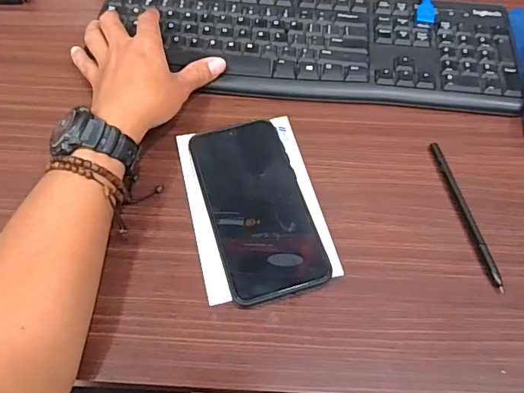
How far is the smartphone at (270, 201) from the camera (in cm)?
38.4
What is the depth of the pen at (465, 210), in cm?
38.5
